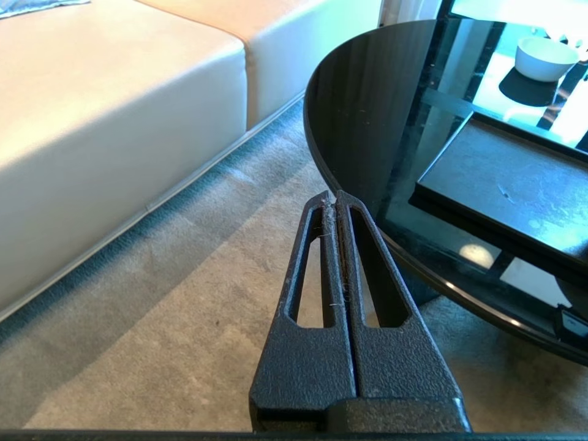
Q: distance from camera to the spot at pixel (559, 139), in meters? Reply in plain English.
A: Relative to the camera, the spot at pixel (559, 139) sits at a depth of 0.679 meters.
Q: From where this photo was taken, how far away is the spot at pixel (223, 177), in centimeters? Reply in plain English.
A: From the viewpoint of this photo, the spot at pixel (223, 177) is 122.5 centimeters away.
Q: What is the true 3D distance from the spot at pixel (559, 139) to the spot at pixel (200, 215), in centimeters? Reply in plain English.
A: distance from the spot at pixel (559, 139) to the spot at pixel (200, 215) is roughly 84.1 centimeters
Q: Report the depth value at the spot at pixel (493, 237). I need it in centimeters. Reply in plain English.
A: Along the camera's viewing axis, the spot at pixel (493, 237) is 51.5 centimeters out.
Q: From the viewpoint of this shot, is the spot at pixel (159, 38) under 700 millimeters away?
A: Nope.
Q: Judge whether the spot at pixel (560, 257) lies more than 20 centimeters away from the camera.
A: Yep.
